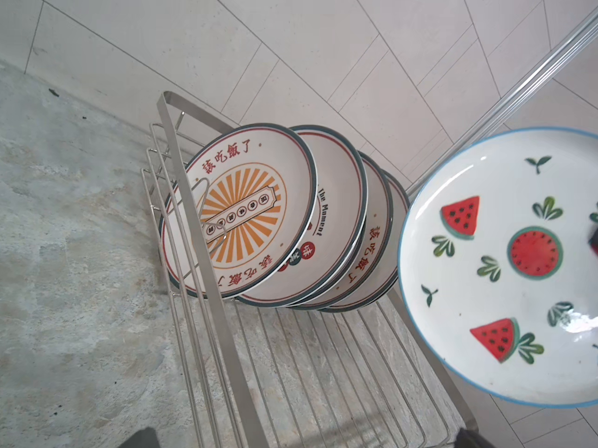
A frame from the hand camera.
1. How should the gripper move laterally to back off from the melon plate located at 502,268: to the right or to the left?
left
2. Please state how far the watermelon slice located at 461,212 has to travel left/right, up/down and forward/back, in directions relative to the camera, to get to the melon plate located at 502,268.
right by 0.030 meters, then down by 0.046 meters, then back by 0.009 meters
